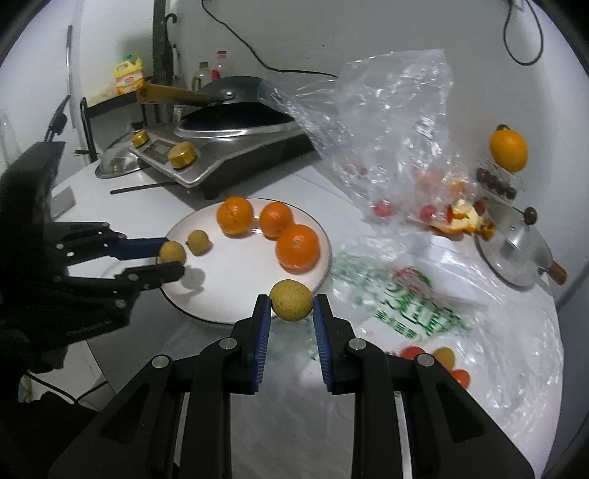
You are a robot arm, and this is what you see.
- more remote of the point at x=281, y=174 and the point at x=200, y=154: point at x=281, y=174
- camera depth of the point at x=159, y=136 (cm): 38
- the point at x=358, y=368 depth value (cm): 7
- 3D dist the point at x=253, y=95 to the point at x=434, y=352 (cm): 53
